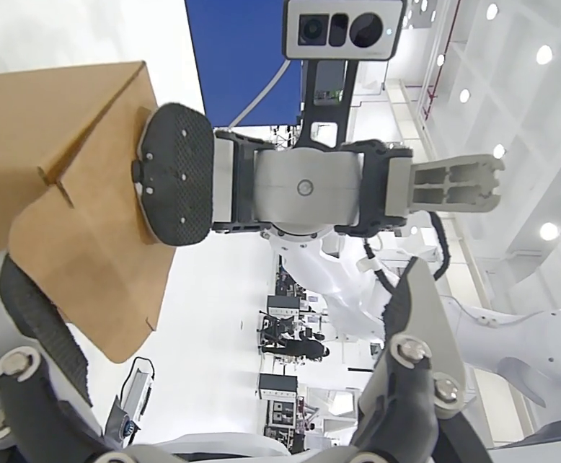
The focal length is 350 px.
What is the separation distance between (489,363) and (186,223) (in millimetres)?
527

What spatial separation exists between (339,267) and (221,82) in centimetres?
84.1

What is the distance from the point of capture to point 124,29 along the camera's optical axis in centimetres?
26.7

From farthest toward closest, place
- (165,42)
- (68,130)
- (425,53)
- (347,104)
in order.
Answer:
(425,53), (165,42), (347,104), (68,130)

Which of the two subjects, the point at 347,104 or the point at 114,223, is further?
the point at 347,104

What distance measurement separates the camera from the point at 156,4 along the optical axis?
1.060ft

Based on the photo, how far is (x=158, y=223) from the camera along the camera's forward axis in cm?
13.8

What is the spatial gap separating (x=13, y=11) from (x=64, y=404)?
196 millimetres

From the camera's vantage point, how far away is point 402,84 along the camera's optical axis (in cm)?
784.5

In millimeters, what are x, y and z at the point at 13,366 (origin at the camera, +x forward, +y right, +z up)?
(63, -55, -28)

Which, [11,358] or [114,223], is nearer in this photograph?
[11,358]

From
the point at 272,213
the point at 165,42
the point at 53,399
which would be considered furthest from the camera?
the point at 165,42

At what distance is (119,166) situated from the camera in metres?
0.118

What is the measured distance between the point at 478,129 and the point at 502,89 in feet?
2.587

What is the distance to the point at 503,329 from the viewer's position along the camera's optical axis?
49.6 centimetres

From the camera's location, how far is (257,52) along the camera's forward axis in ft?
3.187

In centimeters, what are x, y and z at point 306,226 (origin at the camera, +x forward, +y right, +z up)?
(21.3, 1.5, 0.3)

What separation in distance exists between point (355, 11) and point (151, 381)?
193.8 cm

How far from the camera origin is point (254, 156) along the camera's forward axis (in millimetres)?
181

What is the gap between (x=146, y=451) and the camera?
58 mm

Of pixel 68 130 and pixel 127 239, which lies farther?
pixel 127 239

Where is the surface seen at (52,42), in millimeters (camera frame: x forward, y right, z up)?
(187, -131, 111)

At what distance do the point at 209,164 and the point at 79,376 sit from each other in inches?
4.00
